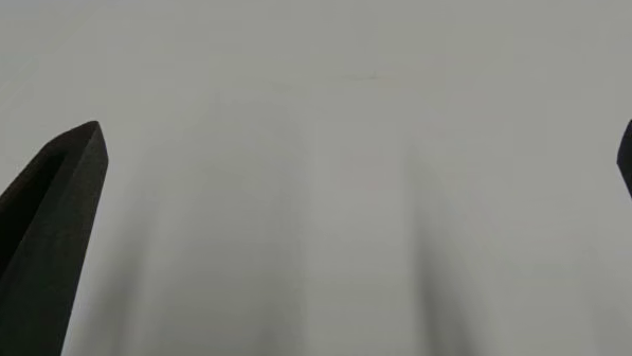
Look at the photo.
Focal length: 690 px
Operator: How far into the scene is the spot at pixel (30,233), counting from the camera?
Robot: 0.091 m.
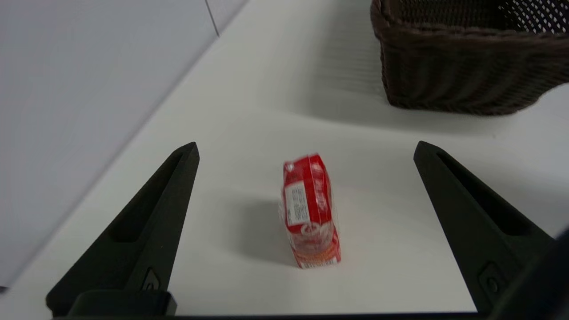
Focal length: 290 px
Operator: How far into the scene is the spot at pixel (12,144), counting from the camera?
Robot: 0.245 m.
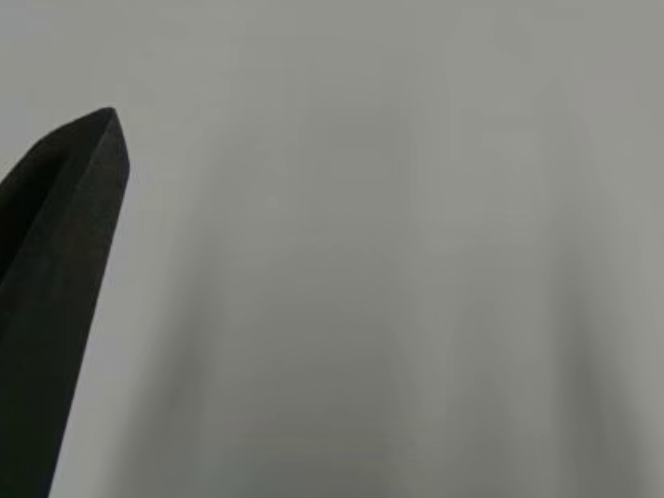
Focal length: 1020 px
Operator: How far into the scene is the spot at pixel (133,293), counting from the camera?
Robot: 0.304 m.
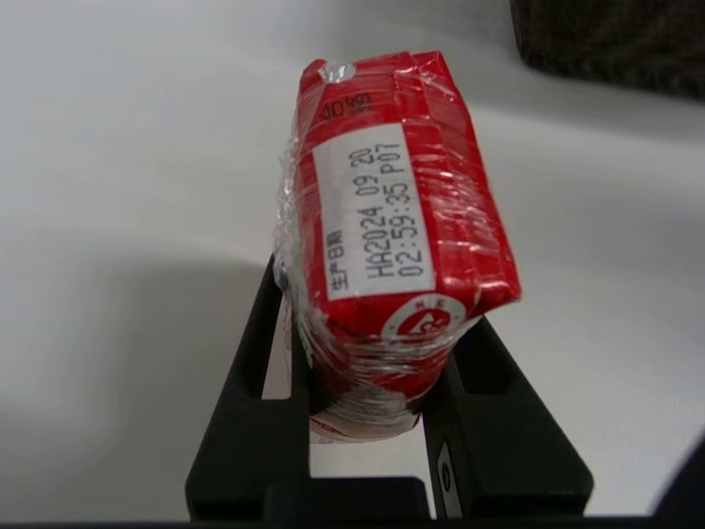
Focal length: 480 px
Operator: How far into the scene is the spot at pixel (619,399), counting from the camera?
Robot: 0.160 m.
